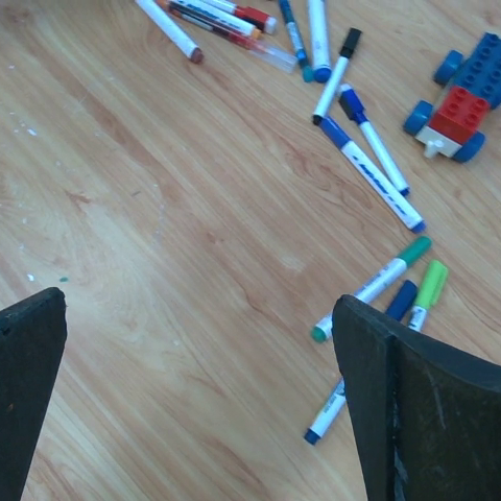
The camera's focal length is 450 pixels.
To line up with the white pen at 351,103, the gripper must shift right.
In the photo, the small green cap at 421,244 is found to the right of the gripper.
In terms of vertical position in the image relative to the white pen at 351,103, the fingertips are further down.
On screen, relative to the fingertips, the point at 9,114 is higher.
